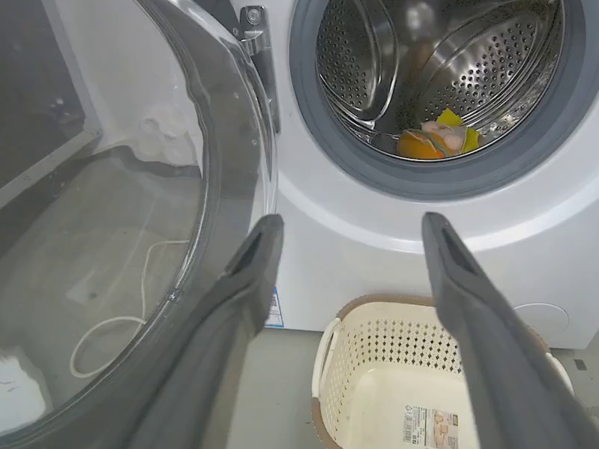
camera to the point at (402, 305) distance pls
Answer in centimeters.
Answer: roughly 55.9 centimeters
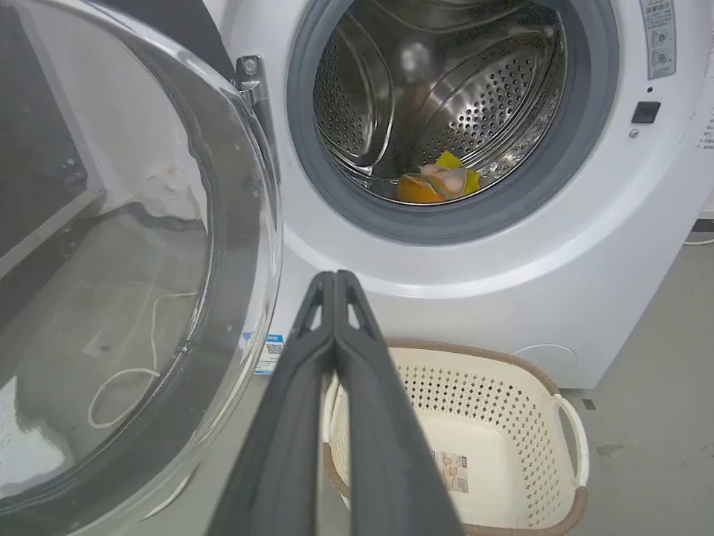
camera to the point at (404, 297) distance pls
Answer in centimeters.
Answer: roughly 53.1 centimeters
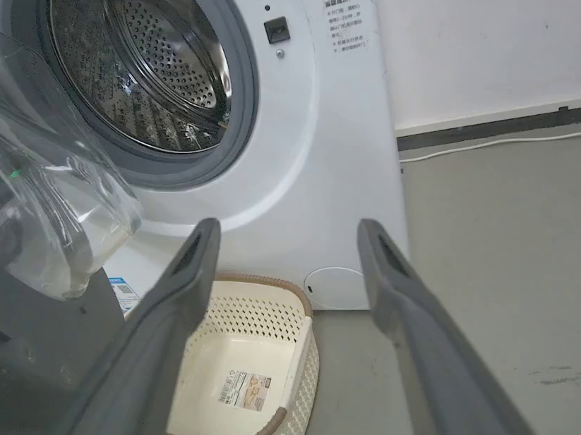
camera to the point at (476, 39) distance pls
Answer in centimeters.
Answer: roughly 76.7 centimeters
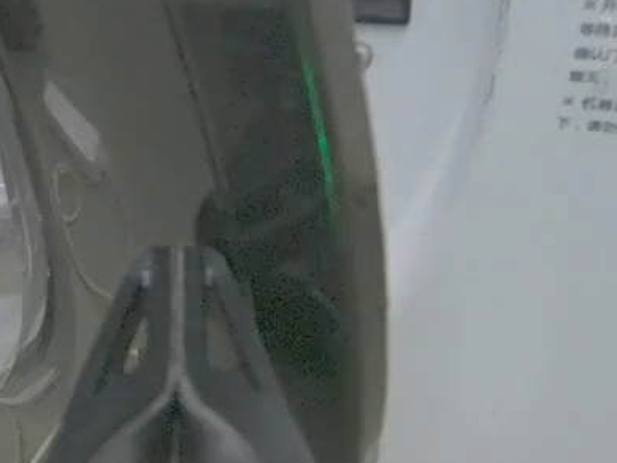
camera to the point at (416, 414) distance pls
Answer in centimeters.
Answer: roughly 31.1 centimeters
